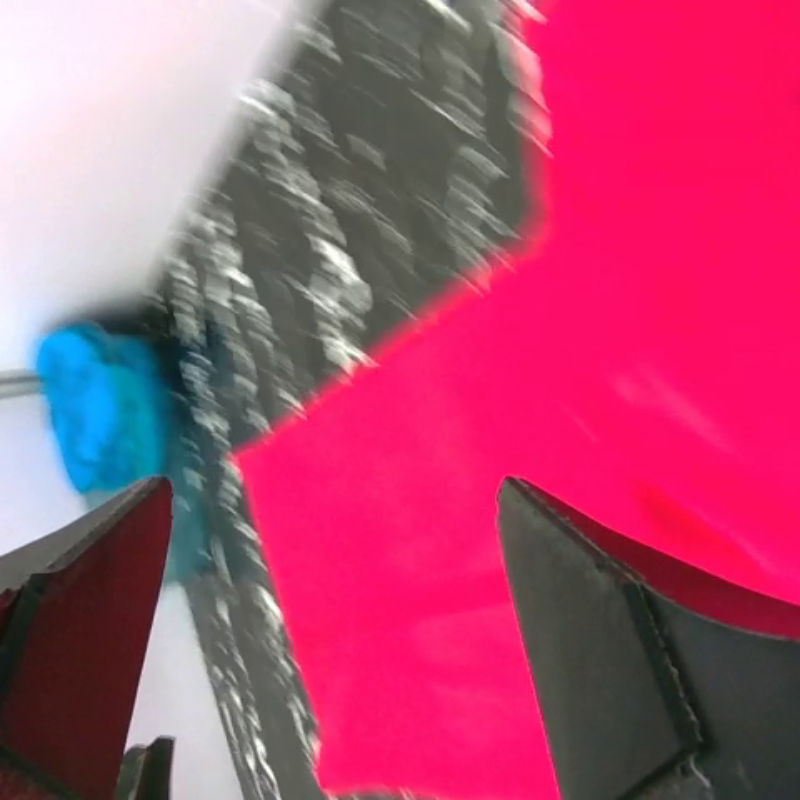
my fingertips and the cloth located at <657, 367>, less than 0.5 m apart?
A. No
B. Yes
B.
